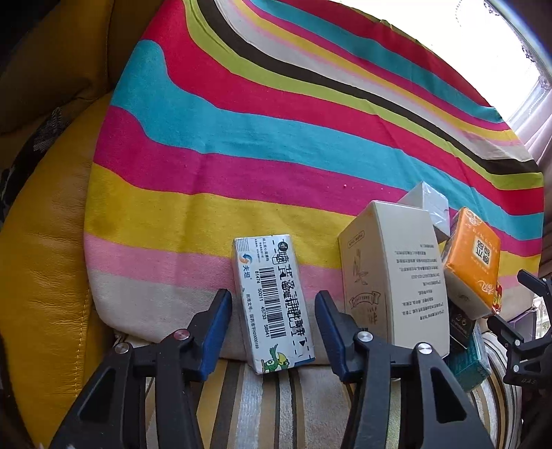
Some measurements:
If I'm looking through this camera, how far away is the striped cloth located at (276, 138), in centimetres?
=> Its depth is about 17.7cm.
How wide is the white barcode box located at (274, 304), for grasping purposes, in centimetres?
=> 3.2cm
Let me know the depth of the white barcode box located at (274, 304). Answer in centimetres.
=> It's 10.1cm away.
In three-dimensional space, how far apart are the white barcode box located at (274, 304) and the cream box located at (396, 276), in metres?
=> roughly 0.062m
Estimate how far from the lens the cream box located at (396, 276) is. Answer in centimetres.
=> Roughly 8.9cm from the viewpoint.
